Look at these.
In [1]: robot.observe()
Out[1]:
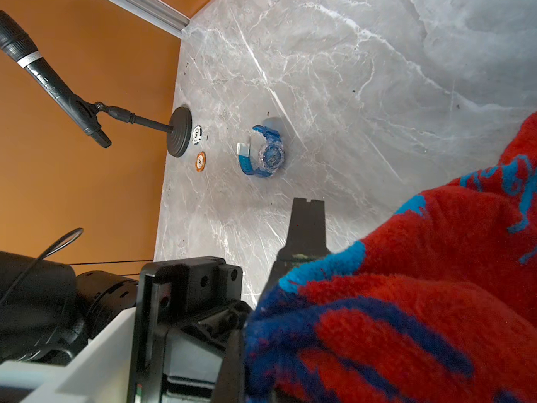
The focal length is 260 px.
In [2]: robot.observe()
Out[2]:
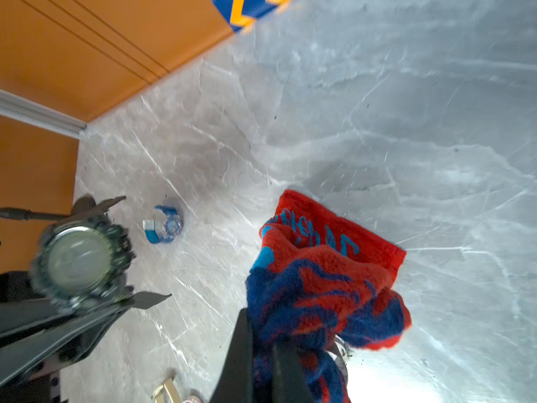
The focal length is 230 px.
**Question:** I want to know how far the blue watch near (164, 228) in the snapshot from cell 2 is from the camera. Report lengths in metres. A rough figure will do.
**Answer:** roughly 0.42 m

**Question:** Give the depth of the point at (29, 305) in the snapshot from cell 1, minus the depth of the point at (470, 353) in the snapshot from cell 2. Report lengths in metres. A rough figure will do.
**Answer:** -0.07 m

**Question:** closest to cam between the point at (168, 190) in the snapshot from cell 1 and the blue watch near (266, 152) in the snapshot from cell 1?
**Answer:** the blue watch near (266, 152) in the snapshot from cell 1

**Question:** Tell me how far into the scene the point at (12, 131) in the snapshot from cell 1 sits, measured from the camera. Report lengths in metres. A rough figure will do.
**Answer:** roughly 0.54 m

